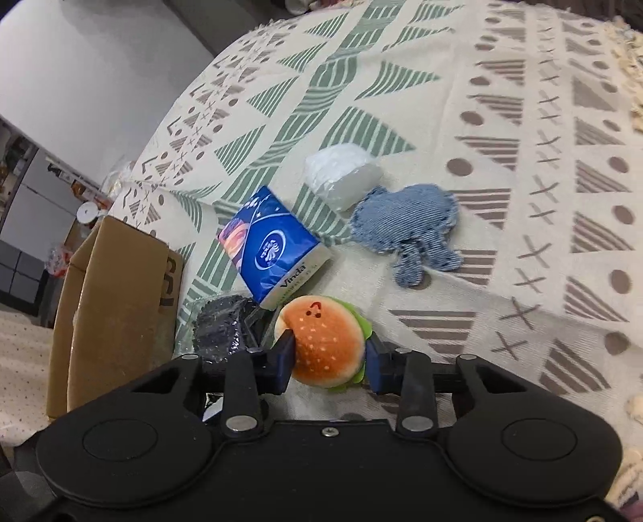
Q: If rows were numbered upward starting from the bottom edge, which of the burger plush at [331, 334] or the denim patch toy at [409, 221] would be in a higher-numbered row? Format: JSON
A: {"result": "the denim patch toy"}
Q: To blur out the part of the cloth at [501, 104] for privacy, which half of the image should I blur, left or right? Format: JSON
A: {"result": "right"}
